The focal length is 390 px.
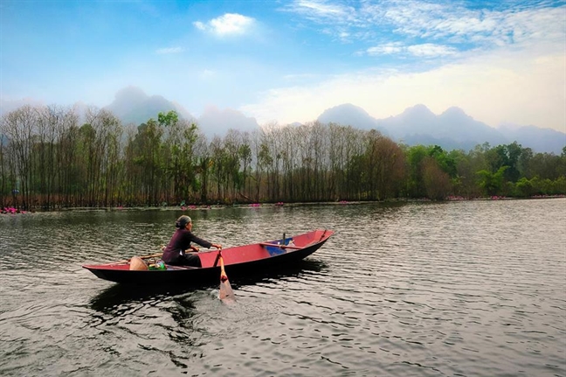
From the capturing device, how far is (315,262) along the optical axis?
16828mm

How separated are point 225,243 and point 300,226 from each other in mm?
9804

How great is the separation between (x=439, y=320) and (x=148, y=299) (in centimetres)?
796

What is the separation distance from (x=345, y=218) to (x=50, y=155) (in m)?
46.8

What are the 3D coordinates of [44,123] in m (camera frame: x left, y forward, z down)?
(35.98, 59.47, -9.74)

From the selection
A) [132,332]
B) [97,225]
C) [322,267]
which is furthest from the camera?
[97,225]

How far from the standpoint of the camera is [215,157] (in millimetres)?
72312

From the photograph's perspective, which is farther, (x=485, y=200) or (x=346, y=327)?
(x=485, y=200)

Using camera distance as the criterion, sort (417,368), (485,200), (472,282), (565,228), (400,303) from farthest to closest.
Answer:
(485,200) > (565,228) > (472,282) > (400,303) > (417,368)

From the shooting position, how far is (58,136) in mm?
60375

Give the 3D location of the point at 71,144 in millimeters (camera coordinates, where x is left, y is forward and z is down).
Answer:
(32374, 60344, -6675)

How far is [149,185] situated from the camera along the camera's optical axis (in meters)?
64.9

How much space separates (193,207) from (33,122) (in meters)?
26.5

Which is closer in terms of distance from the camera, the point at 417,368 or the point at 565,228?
the point at 417,368

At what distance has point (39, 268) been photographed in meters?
15.5

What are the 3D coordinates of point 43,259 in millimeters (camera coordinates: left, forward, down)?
(10646, 17531, 3142)

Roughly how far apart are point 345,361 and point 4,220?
40.1 metres

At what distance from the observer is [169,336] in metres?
8.76

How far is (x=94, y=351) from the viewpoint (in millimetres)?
8008

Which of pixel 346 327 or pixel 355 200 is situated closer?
pixel 346 327

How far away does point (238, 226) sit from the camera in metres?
31.3

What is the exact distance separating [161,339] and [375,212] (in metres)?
39.2

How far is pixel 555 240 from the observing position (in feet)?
69.1
